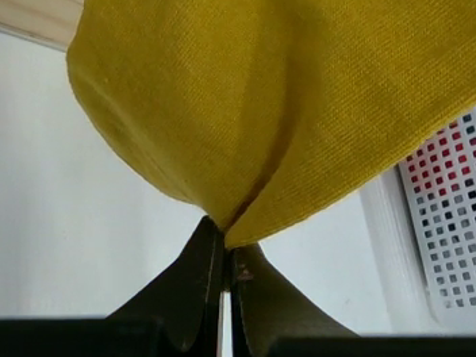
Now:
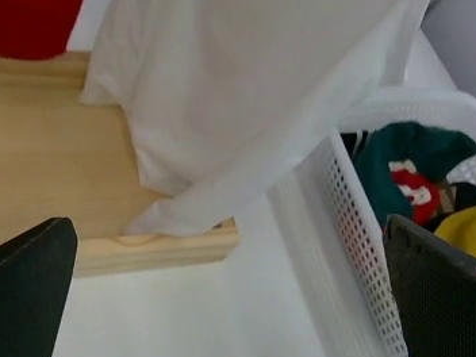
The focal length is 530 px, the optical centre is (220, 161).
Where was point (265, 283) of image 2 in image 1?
hidden
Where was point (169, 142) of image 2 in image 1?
out of view
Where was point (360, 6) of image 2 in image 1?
out of view
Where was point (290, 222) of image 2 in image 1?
hidden
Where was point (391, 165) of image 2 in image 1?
hidden
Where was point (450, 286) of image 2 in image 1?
on the gripper
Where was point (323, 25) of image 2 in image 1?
out of view
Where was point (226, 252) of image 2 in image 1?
hidden
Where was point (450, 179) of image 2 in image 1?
out of view
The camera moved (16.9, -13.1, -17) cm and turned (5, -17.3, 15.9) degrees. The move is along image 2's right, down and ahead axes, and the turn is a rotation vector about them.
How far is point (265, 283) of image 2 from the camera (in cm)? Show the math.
Same point in image 1: hidden, so can't triangulate
Depth ≈ 56.0 cm
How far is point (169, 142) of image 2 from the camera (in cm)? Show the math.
Same point in image 1: out of view, so can't triangulate
Depth ≈ 51.6 cm
